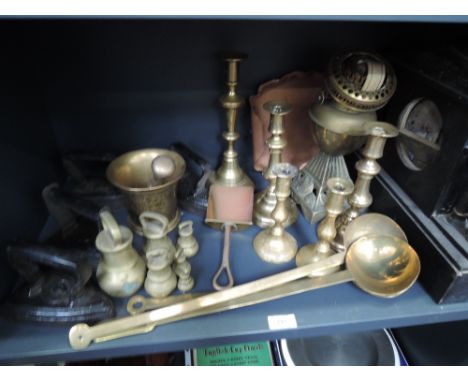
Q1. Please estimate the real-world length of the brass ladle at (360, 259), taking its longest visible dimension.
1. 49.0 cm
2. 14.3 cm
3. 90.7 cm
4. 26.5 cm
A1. 1.

